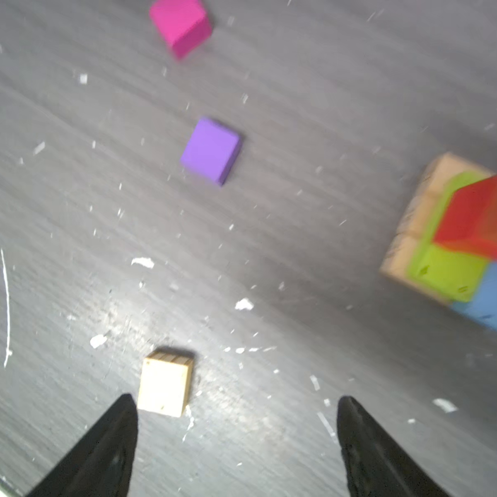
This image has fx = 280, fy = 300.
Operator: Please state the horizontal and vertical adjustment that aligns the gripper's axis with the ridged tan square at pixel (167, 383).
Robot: 4.6 cm left, then 6.2 cm down
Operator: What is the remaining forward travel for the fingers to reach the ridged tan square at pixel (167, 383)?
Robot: 6.0 cm
